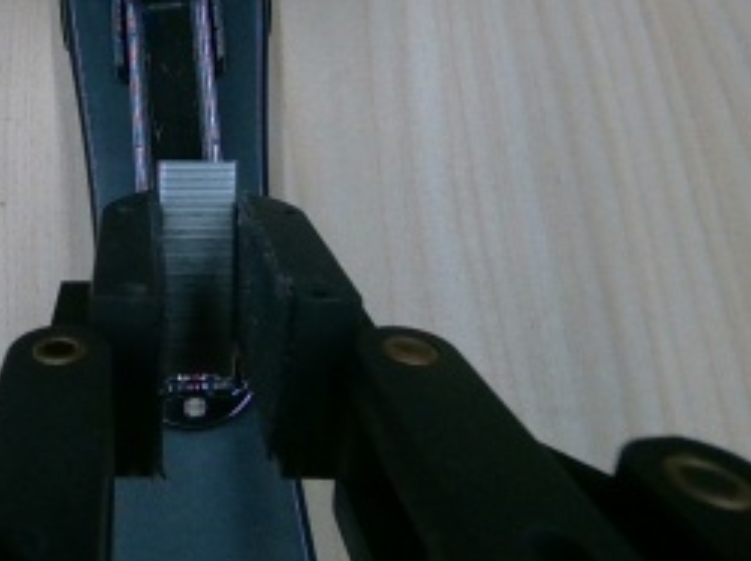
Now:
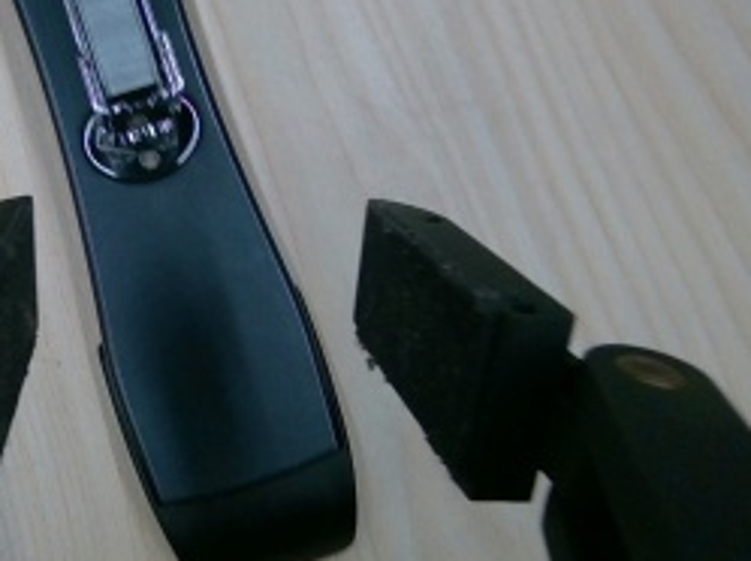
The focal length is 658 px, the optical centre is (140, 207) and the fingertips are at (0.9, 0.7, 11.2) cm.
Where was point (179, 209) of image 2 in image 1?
[217, 468]
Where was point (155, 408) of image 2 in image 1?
out of view
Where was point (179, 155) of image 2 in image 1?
[229, 409]
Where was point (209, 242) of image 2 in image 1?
[243, 506]
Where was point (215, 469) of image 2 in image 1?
out of view
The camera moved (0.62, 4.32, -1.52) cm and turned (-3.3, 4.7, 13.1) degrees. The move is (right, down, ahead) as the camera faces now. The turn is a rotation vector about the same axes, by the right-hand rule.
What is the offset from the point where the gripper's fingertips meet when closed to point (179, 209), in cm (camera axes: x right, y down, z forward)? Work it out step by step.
Match in image 1: (217, 468)
Lens distortion: small
Corrected for the turn = (217, 468) rotated by (3.3, -4.7, -13.1) degrees = (213, 406)
Disparity in y = 406 − 209 = 197 px
Pixels from centre = 406 − 207 = 199 px
Depth = (focal length × move down − pixels from centre × move ahead) / disparity = (658 × 4.32 − 199 × (-1.52)) / 197 = (2842.56 − (-302.48)) / 197 = 3145.04 / 197 = 16.0 cm
Right of the camera = (x − centre x) × depth / focal length = (179 − 140) × 16.0 / 658 = 0.9 cm
Down from the camera = (y − centre y) × depth / focal length = (209 − 207) × 16.0 / 658 = 0.0 cm
Offset = (right, down, depth) − fingertips = (0.9, 0.0, 16.0) − (0.9, 0.7, 11.2) = (0.0, -0.7, 4.8) cm
Between the fingers? no
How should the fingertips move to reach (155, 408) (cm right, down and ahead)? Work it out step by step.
Match in image 1: out of view, so can't triangulate
Depth by eye ≈ 15.0 cm
Right of the camera = (x − centre x) × depth / focal length = (155 − 140) × 15.0 / 658 = 0.3 cm
Down from the camera = (y − centre y) × depth / focal length = (408 − 207) × 15.0 / 658 = 4.6 cm
Offset = (right, down, depth) − fingertips = (0.3, 4.6, 15.0) − (0.9, 0.7, 11.2) = (-0.6, 3.9, 3.8) cm
Between the fingers? no
